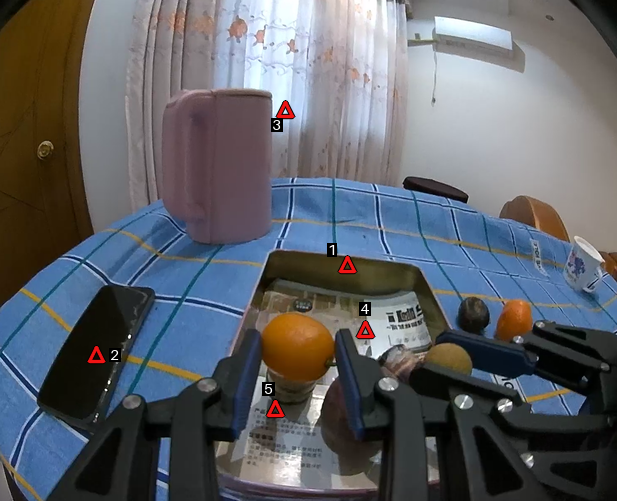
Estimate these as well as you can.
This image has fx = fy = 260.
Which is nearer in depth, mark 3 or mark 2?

Mark 2.

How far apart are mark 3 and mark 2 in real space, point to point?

Approximately 125.8 cm.

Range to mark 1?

Approximately 24.3 cm.

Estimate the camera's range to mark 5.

Approximately 14.1 cm.

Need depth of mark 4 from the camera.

Approximately 21.7 cm.

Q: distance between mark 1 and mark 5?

Approximately 14.7 cm.

